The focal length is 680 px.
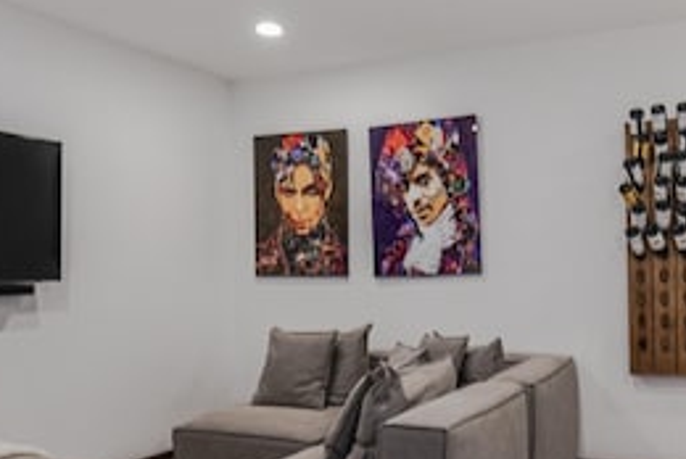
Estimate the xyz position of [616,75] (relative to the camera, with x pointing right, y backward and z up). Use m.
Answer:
(1.59, -3.78, 0.91)

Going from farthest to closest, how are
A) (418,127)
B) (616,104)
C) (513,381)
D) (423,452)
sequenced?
(418,127) → (616,104) → (513,381) → (423,452)

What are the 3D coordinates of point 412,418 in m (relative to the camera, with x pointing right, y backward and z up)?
(0.25, -2.31, -0.65)

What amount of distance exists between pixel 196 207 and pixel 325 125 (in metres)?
1.05

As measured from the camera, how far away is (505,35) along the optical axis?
13.3 ft

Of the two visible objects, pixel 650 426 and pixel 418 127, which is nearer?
pixel 650 426

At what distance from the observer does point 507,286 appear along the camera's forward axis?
4.08m

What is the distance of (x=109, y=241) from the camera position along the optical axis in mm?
4566

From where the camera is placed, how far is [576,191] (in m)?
3.85

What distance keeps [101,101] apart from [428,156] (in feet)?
6.27

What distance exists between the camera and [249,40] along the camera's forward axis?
177 inches

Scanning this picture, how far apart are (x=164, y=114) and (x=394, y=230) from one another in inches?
65.2

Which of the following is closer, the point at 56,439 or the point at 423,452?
the point at 423,452

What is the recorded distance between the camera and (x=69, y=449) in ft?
13.8

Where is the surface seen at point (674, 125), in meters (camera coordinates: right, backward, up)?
(1.82, -3.48, 0.59)

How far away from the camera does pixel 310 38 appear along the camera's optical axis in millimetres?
4357

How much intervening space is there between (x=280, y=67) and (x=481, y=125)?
1.51 metres

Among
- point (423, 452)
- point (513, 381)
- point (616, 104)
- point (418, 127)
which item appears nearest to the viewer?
point (423, 452)

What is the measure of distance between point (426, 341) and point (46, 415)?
2.06m

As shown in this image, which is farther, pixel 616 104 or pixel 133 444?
pixel 133 444

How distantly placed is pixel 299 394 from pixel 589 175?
215 centimetres

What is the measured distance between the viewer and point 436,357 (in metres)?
3.43

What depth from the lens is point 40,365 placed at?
13.6ft
